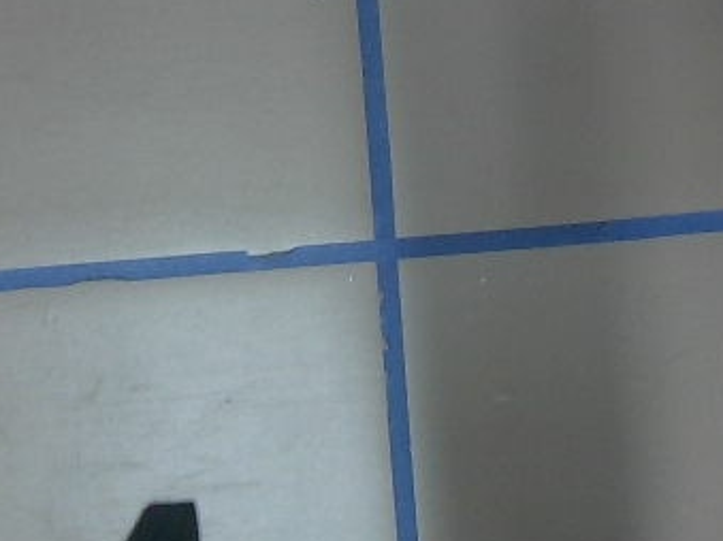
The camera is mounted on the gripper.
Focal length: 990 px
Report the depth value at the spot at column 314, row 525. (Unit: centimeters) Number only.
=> 46.0
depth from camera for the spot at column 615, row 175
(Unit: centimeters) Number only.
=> 44.2
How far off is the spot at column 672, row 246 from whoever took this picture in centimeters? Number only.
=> 44.3
